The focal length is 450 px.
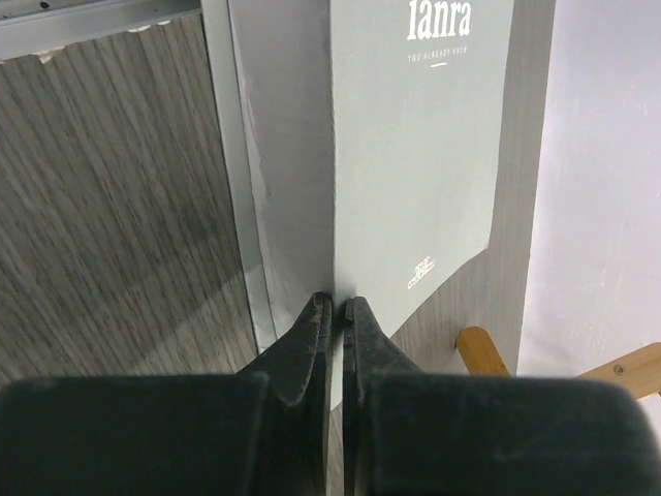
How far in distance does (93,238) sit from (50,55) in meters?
0.042

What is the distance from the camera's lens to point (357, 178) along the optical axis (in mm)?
137

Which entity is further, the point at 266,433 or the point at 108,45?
the point at 108,45

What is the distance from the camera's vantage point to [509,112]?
36.2 cm

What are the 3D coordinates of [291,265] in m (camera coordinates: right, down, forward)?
(-0.013, 0.006, 0.150)

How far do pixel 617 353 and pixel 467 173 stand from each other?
1.719 feet

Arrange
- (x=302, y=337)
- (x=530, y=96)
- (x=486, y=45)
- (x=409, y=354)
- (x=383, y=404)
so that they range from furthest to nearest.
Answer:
(x=530, y=96) → (x=409, y=354) → (x=486, y=45) → (x=302, y=337) → (x=383, y=404)

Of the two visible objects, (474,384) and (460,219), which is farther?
(460,219)

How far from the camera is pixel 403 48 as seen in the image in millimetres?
140

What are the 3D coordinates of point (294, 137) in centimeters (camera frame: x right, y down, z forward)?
(-1.0, -3.2, 13.1)

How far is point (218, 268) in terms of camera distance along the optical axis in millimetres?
147

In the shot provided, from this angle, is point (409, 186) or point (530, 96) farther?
point (530, 96)

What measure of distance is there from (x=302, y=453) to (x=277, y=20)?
11.0cm

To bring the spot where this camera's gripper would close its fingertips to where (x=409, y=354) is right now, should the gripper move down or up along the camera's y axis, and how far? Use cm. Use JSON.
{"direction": "down", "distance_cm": 5.3}

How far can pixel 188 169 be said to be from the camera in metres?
0.130

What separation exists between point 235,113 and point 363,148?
4.0 cm

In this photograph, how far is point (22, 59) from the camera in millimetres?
92

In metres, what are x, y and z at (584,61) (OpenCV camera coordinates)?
(0.249, -0.183, 0.429)

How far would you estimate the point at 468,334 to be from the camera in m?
0.374

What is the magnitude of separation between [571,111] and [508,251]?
0.529 feet

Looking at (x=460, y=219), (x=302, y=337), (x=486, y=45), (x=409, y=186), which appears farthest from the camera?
(x=460, y=219)

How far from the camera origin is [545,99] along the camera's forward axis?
462 mm

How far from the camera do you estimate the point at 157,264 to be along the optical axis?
5.03 inches

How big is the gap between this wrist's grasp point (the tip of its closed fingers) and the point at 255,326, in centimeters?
3.5

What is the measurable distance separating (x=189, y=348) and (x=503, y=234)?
35.6 centimetres

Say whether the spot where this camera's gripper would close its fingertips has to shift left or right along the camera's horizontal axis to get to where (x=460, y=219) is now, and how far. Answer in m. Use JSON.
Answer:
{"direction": "right", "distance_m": 0.062}

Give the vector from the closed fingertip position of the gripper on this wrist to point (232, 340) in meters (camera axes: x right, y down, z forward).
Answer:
(-0.036, 0.014, 0.010)
